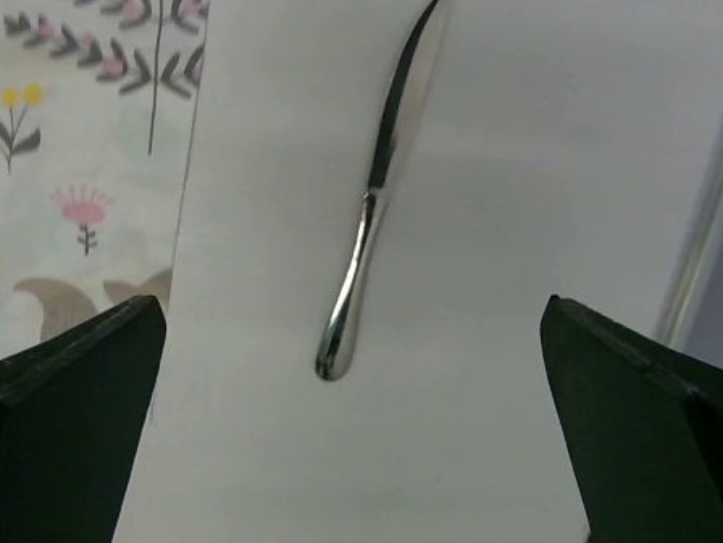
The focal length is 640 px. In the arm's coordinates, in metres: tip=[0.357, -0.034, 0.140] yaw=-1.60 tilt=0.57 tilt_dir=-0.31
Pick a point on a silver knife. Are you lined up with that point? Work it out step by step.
Silver knife: at (405, 102)
Spot straight below the gripper: (298, 175)
Gap right in the picture ≈ 0.047 m
Gap up in the picture ≈ 0.030 m
Picture right, in the arm's axes = (cos(yaw), sin(yaw)) = (cos(-1.60), sin(-1.60)) = (-0.029, -1.000)
Picture up, in the arm's axes = (-sin(yaw), cos(yaw)) = (1.000, -0.029)
Move = gap right · picture right + gap up · picture up = 0.047 · (-0.029, -1.000) + 0.030 · (1.000, -0.029) = (0.029, -0.048) m
Goal = tip + move = (0.357, -0.034) + (0.029, -0.048) = (0.386, -0.082) m
Distance to move = √(0.029² + (-0.048)²) = 0.056 m
Lined up (within 0.02 m)? 0.056 ≥ 0.02, so no
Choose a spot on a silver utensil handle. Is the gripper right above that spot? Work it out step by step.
Silver utensil handle: at (338, 346)
Spot straight below the gripper: (298, 175)
Gap right in the picture ≈ 0.016 m
Gap up in the picture ≈ -0.086 m
Picture right, in the arm's axes = (cos(yaw), sin(yaw)) = (cos(-1.60), sin(-1.60)) = (-0.029, -1.000)
Picture up, in the arm's axes = (-sin(yaw), cos(yaw)) = (1.000, -0.029)
Move = gap right · picture right + gap up · picture up = 0.016 · (-0.029, -1.000) + (-0.086) · (1.000, -0.029) = (-0.086, -0.014) m
Goal = tip + move = (0.357, -0.034) + (-0.086, -0.014) = (0.271, -0.048) m
Distance to move = √((-0.086)² + (-0.014)²) = 0.087 m
Lined up (within 0.02 m)? 0.087 ≥ 0.02, so no
